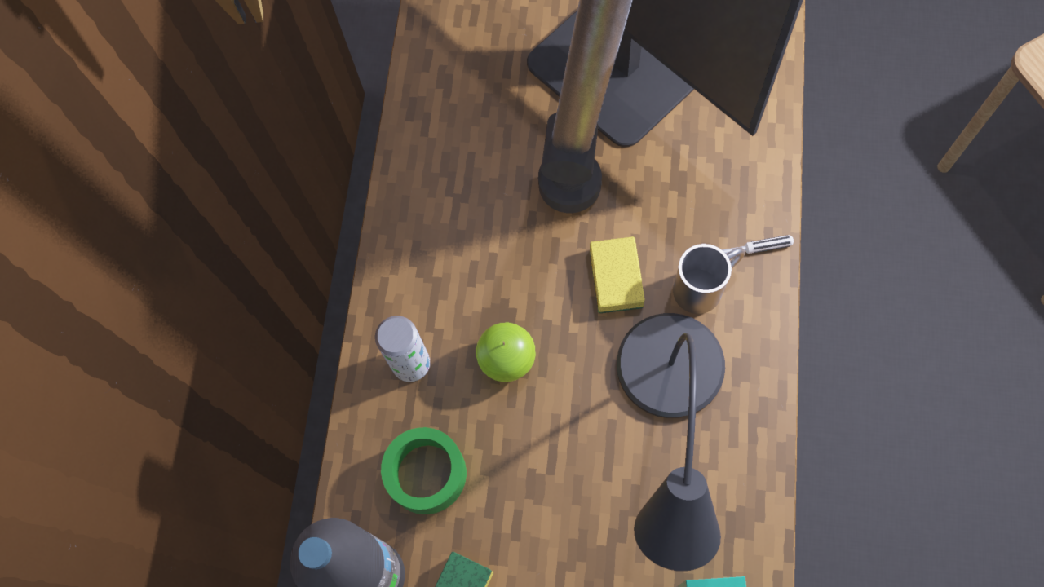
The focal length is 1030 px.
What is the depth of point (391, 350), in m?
1.275
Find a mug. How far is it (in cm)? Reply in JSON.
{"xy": [704, 275], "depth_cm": 142.6}
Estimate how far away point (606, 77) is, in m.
1.168
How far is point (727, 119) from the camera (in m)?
1.510
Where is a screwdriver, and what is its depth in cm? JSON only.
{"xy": [766, 244], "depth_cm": 142.5}
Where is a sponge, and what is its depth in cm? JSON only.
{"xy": [617, 275], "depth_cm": 140.5}
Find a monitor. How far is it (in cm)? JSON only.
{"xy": [692, 46], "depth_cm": 130.5}
